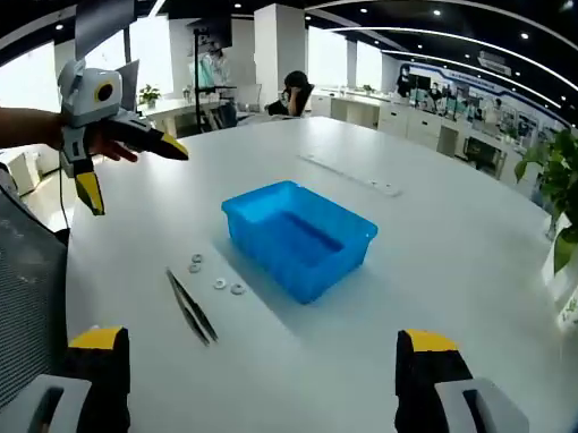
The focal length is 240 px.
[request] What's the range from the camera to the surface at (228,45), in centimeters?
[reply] 151.7cm or so.
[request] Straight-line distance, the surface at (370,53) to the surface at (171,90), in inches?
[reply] My estimate is 184.3in.
